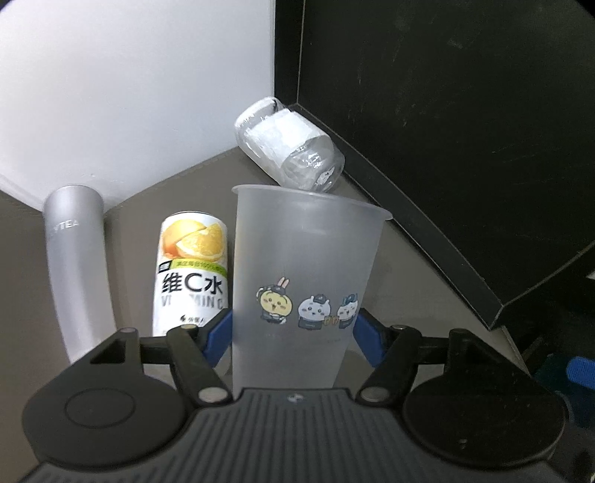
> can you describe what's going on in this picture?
a black gripper with blue pads is around a frosted cup printed with little cartoon characters. a drink can with citrus fruit on it and a tall greyish cup are to the left, and a clear bottle lies on its side behind. there's a white wall at the back left and a black panel on the right.
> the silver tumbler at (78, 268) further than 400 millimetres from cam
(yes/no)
No.
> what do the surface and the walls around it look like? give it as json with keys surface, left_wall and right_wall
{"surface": "plain grey-brown", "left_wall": "white", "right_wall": "black"}
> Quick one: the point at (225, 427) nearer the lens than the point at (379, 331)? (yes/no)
Yes.
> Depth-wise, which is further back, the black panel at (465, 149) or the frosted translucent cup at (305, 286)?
The black panel.
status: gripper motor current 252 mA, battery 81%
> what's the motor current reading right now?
252 mA
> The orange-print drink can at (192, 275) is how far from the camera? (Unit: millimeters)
About 192 millimetres.
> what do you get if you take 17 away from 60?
60 minus 17 is 43.
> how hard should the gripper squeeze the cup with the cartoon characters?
gently, so it doesn't buckle
